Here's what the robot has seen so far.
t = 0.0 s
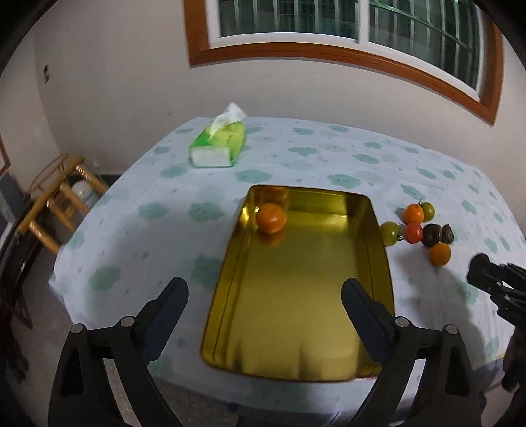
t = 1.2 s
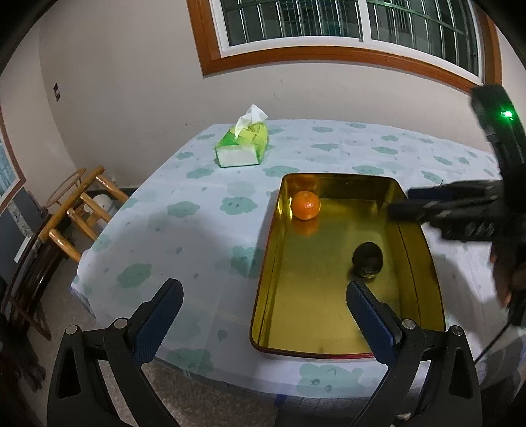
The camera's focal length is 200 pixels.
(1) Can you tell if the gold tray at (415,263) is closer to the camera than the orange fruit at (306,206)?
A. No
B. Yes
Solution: B. Yes
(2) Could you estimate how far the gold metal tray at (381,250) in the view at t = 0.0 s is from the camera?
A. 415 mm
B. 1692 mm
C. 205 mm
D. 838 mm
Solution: C. 205 mm
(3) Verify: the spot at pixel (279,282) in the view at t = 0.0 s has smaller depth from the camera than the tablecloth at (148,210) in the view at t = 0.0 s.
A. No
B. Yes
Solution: B. Yes
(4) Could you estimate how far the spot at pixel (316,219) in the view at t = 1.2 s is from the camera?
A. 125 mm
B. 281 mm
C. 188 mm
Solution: B. 281 mm
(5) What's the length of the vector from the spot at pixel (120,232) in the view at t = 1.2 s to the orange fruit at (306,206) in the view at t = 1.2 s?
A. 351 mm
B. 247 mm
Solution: A. 351 mm
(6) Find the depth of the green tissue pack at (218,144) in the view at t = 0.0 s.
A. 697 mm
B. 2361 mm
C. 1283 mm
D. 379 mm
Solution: D. 379 mm
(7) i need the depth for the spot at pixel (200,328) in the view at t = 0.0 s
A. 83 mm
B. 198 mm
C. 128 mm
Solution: B. 198 mm
